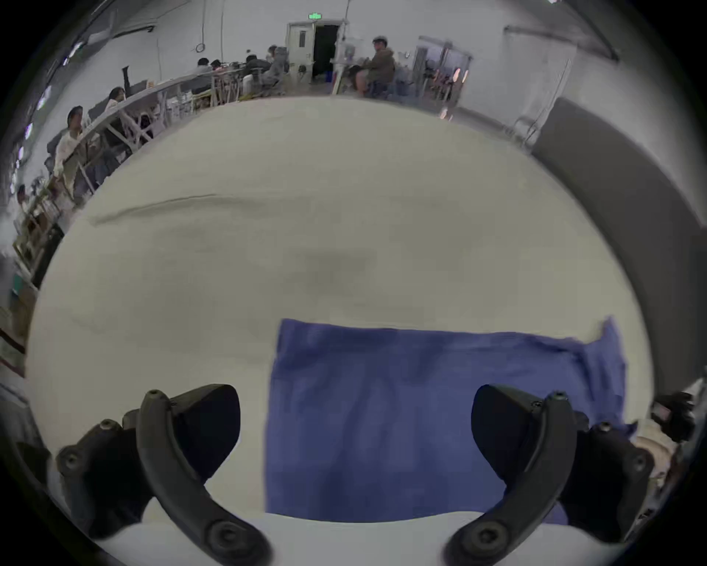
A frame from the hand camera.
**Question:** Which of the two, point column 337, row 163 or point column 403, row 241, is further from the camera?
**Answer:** point column 337, row 163

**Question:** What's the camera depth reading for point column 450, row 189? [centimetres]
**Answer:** 33.6

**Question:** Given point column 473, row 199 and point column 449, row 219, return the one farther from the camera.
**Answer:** point column 473, row 199

